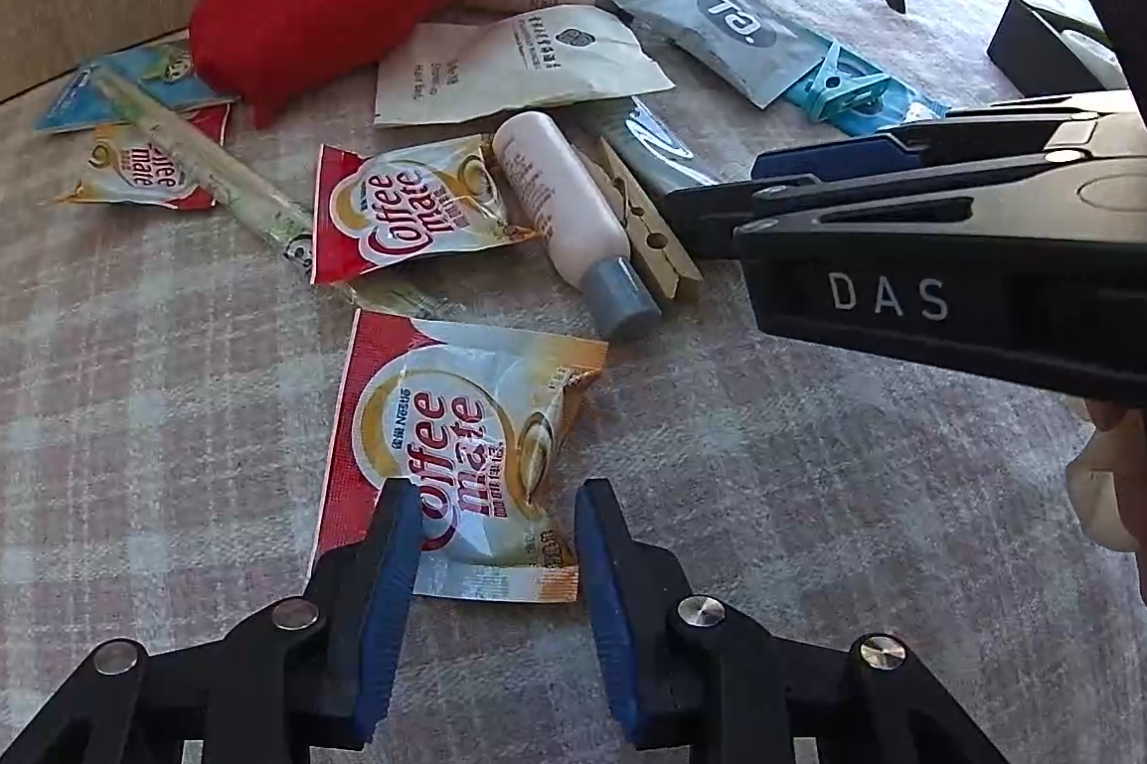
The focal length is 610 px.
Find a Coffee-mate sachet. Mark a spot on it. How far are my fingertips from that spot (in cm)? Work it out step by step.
Where the fingertips would meet: pixel (499, 495), depth ≈ 13.1 cm
Coffee-mate sachet: pixel (456, 408), depth ≈ 13.7 cm
Forward = object depth − fingertip depth = 13.7 − 13.1 = 0.6 cm
Right of the fingertips ≈ -1.0 cm
Down from the fingertips ≈ -1.8 cm
Distance = √(forward² + right² + down²) = √(0.6² + (-1.0)² + (-1.8)²) = 2.1 cm
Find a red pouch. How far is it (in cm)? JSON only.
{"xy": [285, 23], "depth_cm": 17.9}
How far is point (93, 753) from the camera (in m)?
0.046
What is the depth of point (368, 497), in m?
0.132
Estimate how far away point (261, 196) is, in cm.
17.4
